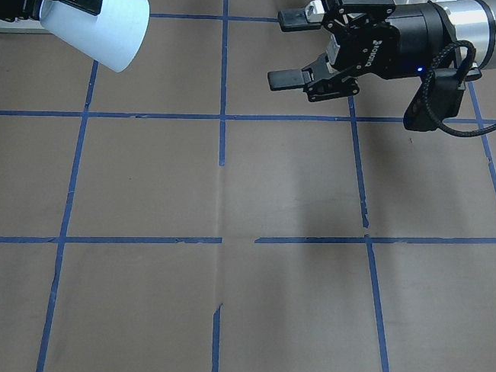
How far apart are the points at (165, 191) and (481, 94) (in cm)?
62.7
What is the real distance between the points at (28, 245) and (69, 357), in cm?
19.3
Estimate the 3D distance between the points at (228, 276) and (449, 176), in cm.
42.6
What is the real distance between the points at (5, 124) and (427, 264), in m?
0.76
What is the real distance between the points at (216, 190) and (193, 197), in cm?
4.1
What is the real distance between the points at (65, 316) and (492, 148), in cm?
77.3
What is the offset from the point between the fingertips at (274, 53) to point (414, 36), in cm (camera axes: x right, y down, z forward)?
13.7, -1.4, -1.3
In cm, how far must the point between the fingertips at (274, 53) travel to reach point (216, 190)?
40.6
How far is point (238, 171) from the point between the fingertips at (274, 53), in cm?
40.7
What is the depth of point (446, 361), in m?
0.78
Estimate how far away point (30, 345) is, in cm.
76.3
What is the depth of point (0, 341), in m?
0.76
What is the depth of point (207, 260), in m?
0.84
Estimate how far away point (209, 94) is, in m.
0.99
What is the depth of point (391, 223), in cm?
88.0
